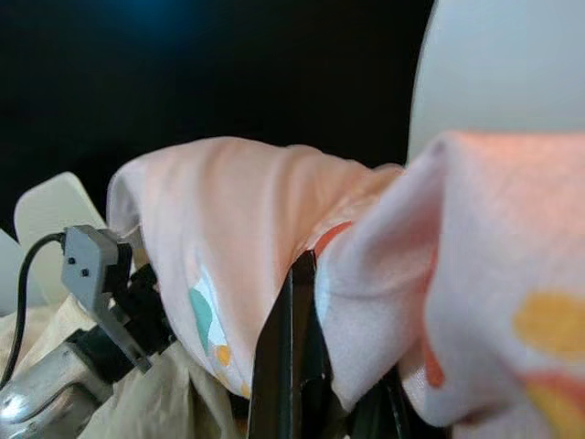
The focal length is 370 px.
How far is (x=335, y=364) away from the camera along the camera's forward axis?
2.50 inches

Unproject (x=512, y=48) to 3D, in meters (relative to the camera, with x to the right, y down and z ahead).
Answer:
(0.221, -0.167, 0.372)

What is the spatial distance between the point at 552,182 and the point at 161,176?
0.158 m

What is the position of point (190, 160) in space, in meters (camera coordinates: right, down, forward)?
(-0.048, -0.025, 0.174)

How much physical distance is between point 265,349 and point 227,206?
0.081 meters

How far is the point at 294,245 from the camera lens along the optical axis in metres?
0.118

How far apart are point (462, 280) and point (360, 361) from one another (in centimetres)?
2.4

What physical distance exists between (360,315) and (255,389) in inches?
0.88

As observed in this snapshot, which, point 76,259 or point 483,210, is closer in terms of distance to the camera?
point 483,210

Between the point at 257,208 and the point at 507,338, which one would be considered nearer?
the point at 507,338

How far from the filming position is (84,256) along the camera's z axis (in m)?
0.248

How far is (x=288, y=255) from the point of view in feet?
0.379

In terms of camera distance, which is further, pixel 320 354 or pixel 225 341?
pixel 225 341

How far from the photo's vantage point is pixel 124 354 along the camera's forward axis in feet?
0.915

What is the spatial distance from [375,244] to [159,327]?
0.264m

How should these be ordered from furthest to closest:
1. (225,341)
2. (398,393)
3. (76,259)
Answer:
(76,259), (225,341), (398,393)

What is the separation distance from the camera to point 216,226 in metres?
0.135

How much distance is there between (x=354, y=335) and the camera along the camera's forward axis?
63mm

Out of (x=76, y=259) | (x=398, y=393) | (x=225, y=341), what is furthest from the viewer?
(x=76, y=259)

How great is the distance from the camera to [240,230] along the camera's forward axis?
130 millimetres

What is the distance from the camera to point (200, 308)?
0.418 ft

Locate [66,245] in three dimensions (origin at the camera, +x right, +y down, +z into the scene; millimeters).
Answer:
(-157, 21, 256)

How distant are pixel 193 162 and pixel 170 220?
0.030 m
